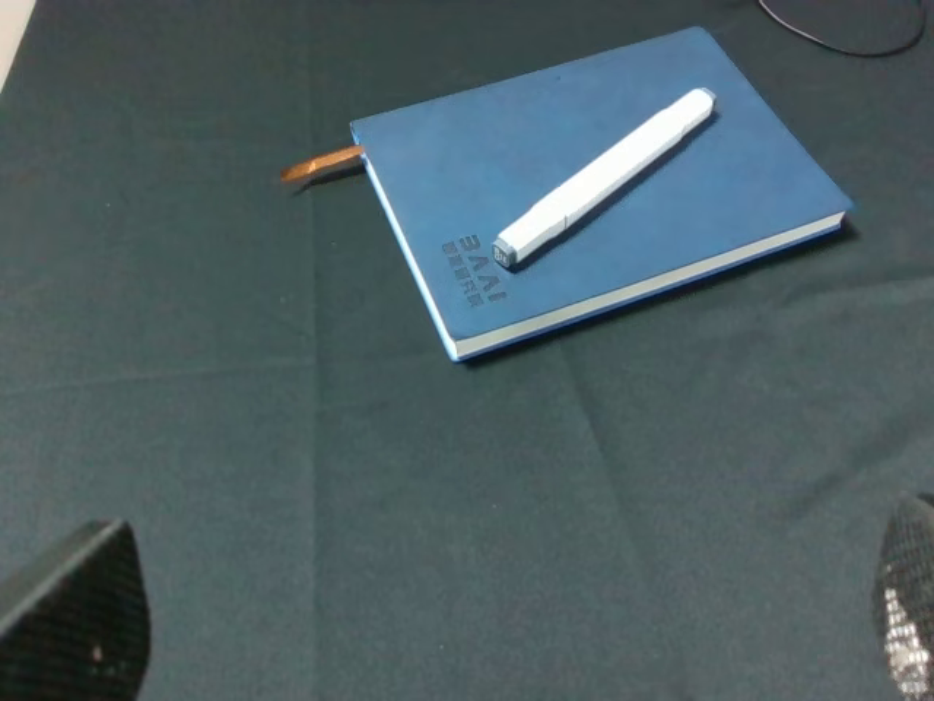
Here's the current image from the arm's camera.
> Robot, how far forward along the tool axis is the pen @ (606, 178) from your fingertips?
32.0 centimeters
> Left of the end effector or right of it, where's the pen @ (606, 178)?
Right
